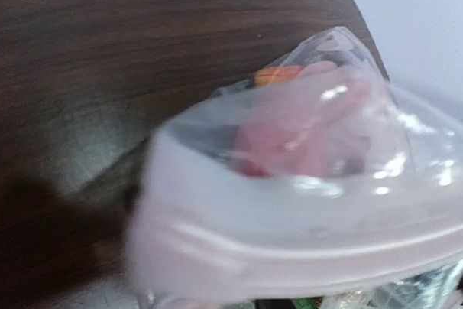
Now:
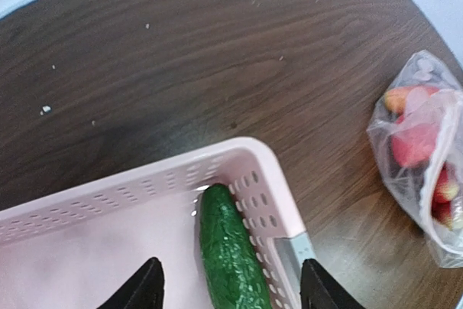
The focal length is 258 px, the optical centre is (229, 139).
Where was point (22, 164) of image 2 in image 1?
out of view
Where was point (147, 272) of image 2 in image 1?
on the gripper
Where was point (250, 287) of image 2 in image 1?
out of view
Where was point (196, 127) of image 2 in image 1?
out of view
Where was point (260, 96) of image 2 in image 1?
[20, 32]
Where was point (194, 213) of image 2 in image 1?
out of view
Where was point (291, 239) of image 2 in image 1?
moved
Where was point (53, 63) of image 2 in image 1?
out of view
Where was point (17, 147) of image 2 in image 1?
out of view
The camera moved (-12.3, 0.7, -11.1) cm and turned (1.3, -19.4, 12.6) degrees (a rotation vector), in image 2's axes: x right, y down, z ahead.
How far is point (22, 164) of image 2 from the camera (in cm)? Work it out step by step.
Same point in image 1: out of view, so can't triangulate
Estimated depth ≈ 18.3 cm
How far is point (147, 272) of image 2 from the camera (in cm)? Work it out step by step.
Same point in image 1: it moves with the camera, so can't triangulate
Estimated depth ≈ 7.8 cm
